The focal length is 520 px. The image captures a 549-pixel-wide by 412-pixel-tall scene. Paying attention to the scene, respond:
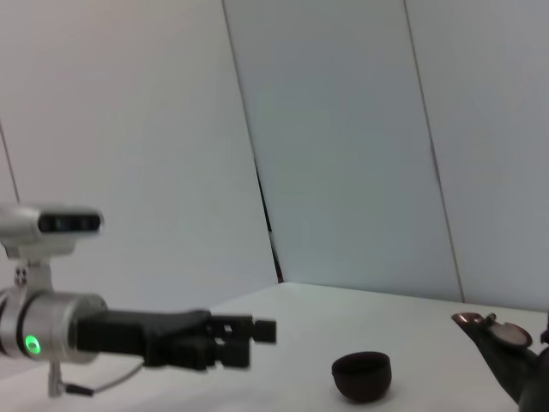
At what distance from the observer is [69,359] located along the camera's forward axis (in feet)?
1.374

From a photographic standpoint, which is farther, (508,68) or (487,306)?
(487,306)

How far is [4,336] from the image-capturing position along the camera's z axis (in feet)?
1.369

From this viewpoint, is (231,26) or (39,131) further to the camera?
(231,26)

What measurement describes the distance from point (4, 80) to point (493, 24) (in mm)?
646

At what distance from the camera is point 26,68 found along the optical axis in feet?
2.494

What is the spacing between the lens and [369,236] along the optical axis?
79.0cm

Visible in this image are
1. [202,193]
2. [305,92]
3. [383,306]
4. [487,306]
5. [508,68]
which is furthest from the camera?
[202,193]

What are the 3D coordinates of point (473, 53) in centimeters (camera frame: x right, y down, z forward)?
(21.6, -17.2, 58.8)

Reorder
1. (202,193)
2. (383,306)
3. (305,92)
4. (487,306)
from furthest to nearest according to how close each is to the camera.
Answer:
(202,193) > (305,92) > (383,306) > (487,306)

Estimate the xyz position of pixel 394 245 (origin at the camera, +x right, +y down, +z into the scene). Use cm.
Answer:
(16.5, 5.5, 75.4)

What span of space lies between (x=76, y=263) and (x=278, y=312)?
1.031 feet

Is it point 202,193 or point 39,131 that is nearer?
point 39,131

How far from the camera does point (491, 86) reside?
579mm

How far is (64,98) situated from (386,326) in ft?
1.874

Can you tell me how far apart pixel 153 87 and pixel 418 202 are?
47.4 cm

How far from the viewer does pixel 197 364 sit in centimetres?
40.7

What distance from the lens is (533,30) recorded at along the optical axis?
529 mm

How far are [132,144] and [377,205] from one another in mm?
404

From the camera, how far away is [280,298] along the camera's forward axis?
88.6 cm

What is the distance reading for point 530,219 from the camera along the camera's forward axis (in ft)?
1.901

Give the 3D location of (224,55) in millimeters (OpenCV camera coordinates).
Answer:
(-102, -279, 955)

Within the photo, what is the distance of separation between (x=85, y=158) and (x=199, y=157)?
0.194 meters
